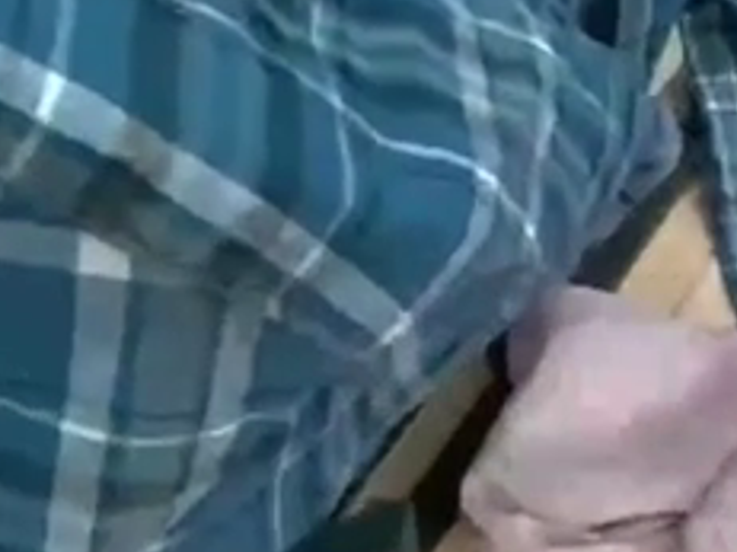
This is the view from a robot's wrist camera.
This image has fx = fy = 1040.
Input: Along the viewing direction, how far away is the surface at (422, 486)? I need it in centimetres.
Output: 47
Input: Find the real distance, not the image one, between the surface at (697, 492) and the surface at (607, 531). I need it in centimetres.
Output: 4
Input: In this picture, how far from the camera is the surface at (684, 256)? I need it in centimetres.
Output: 52
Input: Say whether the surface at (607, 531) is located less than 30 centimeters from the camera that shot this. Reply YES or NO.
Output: NO
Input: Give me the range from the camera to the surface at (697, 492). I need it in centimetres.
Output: 41
